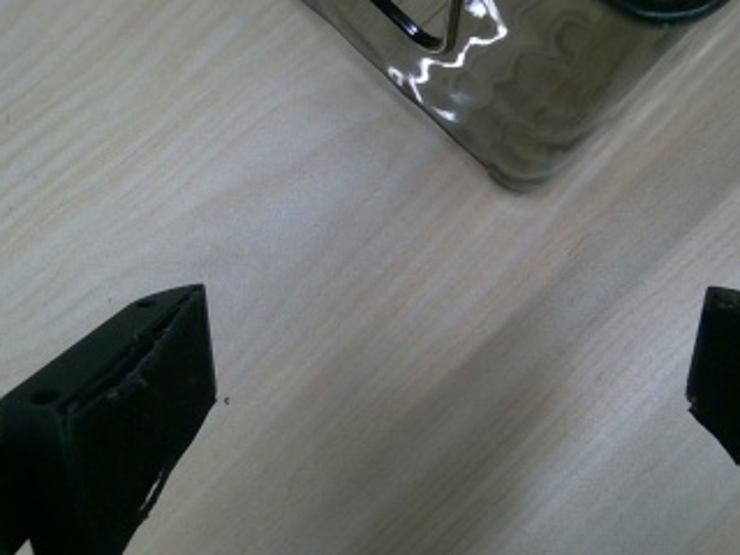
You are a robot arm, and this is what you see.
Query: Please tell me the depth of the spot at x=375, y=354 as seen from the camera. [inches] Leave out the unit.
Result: 5.4
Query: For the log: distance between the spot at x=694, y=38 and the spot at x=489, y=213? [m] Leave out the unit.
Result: 0.084
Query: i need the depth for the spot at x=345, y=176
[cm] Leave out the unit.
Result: 14.4
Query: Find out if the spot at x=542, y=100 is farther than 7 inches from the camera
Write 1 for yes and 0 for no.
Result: 0
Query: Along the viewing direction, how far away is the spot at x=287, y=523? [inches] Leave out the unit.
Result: 5.2
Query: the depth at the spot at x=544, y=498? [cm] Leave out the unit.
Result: 12.8
